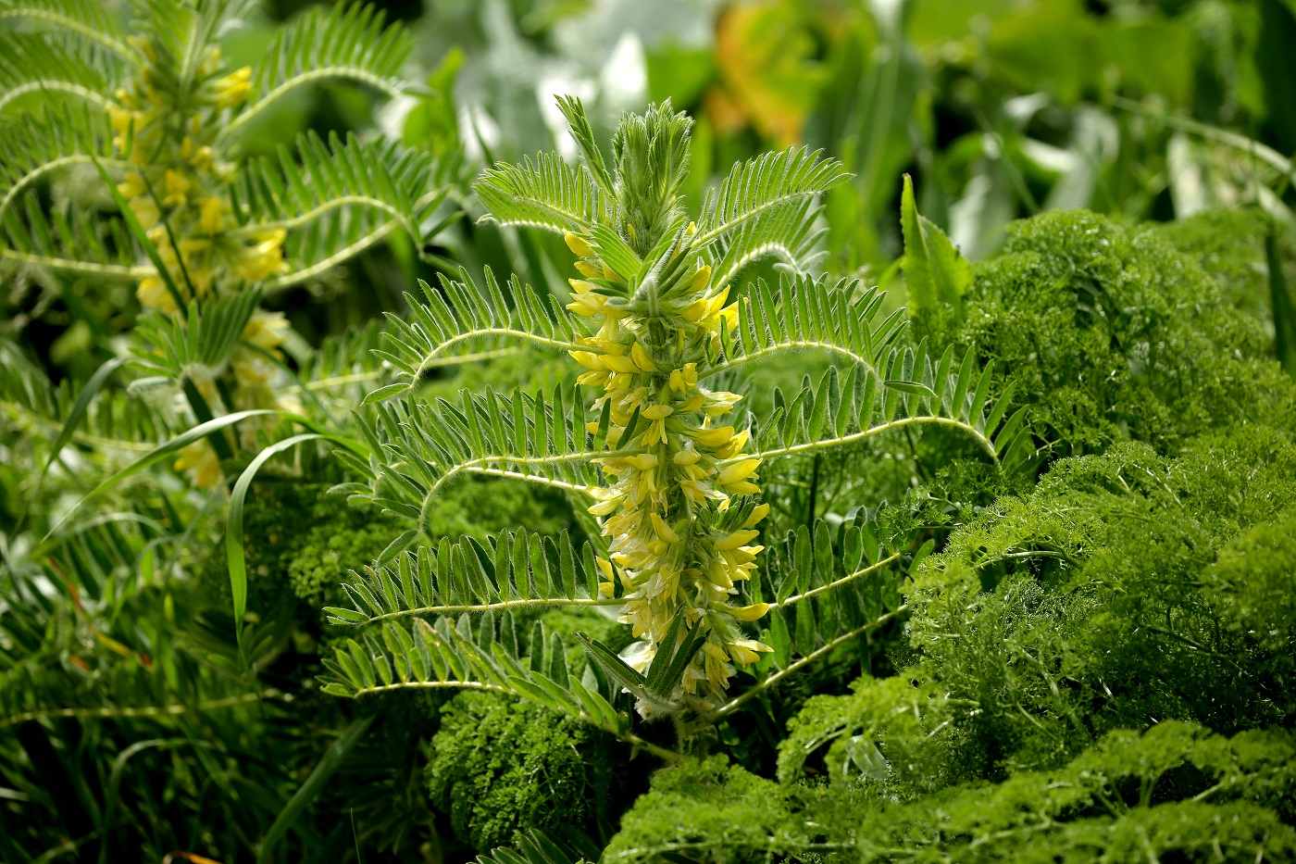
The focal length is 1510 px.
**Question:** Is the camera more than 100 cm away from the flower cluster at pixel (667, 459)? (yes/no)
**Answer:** No.

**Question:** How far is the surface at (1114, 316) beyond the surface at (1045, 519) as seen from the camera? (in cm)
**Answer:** Looks like 14.2 cm.

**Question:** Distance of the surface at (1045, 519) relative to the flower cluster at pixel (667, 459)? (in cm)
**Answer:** My estimate is 16.9 cm.

